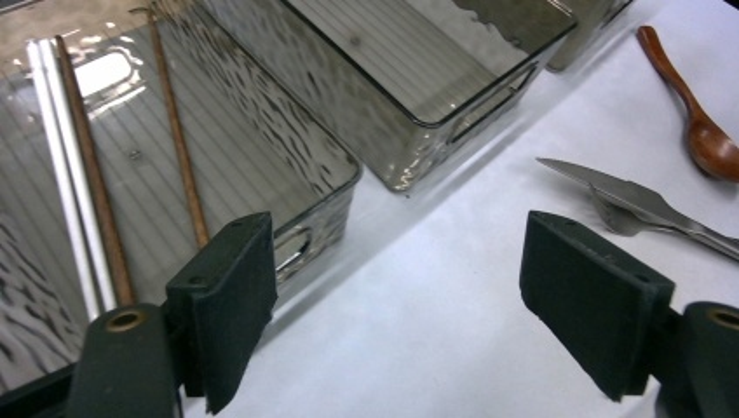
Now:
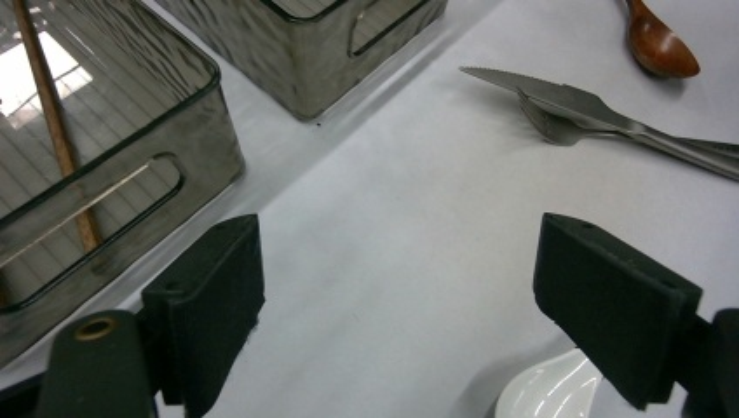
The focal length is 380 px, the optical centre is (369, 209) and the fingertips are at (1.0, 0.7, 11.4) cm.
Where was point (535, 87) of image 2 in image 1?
[603, 181]
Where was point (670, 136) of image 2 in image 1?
[725, 237]
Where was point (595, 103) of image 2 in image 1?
[656, 201]
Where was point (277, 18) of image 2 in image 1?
[406, 119]
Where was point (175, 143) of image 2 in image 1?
[315, 221]
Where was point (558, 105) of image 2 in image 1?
[622, 199]
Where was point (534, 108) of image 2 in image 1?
[600, 200]
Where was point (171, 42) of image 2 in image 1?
[316, 131]
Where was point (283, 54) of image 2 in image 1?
[397, 143]
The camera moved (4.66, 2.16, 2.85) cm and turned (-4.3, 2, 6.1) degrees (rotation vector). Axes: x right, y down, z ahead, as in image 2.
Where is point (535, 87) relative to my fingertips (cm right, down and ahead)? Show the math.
Same point in image 1: (603, 181)
Lens distortion: small
Corrected for the turn = (603, 181) rotated by (4.3, -2, -6.1) degrees = (582, 129)
Shift in x = 582 − 535 = 47 px
Pixels from centre = 582 − 369 = 213 px
Depth = (focal length × move right − pixels from centre × move ahead) / shift = (380 × 4.66 − 213 × 2.85) / 47 = (1770.8 − 607.05) / 47 = 1163.75 / 47 = 24.8 cm
Right of the camera = (x − centre x) × depth / focal length = (535 − 369) × 24.8 / 380 = 10.8 cm
Down from the camera = (y − centre y) × depth / focal length = (87 − 209) × 24.8 / 380 = -8.0 cm
Offset = (right, down, depth) − fingertips = (10.8, -8.0, 24.8) − (1.0, 0.7, 11.4) = (9.8, -8.7, 13.4) cm
Is that point where the fingertips would close? no
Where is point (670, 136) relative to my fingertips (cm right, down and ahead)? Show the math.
Same point in image 1: (725, 237)
Lens distortion: small
Corrected for the turn = (725, 237) rotated by (4.3, -2, -6.1) degrees = (701, 172)
Shift in y = 172 − 136 = 36 px
Pixels from centre = 172 − 209 = -37 px
Depth = (focal length × move down − pixels from centre × move ahead) / shift = (380 × 2.16 − (-37) × 2.85) / 36 = (820.8 − (-105.45)) / 36 = 926.25 / 36 = 25.7 cm
Right of the camera ≈ 20.6 cm
Down from the camera ≈ -5.0 cm
Offset = (right, down, depth) − fingertips = (20.6, -5.0, 25.7) − (1.0, 0.7, 11.4) = (19.6, -5.7, 14.3) cm
Is that point where the fingertips would close? no
